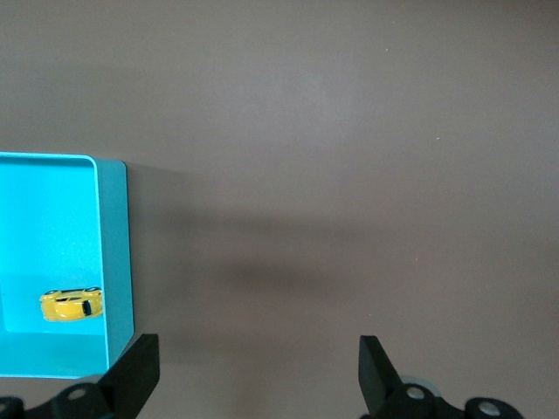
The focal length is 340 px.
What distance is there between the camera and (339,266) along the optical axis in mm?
557

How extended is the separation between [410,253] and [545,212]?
22.2 cm

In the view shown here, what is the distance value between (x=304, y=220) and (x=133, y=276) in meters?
0.301

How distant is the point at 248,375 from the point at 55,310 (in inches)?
13.12

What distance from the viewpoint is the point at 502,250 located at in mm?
549

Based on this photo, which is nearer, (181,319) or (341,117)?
(341,117)

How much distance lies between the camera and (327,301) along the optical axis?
0.570 metres

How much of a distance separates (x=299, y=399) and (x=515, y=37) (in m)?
0.677

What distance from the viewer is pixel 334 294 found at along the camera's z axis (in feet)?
1.861

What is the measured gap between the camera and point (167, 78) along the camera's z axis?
501 millimetres

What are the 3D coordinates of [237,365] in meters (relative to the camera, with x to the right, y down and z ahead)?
(-0.080, 0.269, 0.596)

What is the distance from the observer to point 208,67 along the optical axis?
49.8 centimetres

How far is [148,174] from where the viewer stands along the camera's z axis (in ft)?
1.739

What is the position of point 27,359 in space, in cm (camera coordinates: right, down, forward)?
(-39.3, 22.5, 51.8)

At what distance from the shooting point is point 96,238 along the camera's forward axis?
551 millimetres

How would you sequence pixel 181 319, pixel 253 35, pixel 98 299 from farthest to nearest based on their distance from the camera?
1. pixel 181 319
2. pixel 98 299
3. pixel 253 35

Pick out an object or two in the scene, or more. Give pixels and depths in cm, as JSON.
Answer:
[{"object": "teal tray", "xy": [113, 253], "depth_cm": 49.0}, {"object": "yellow beetle car", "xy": [72, 304], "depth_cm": 51.9}]
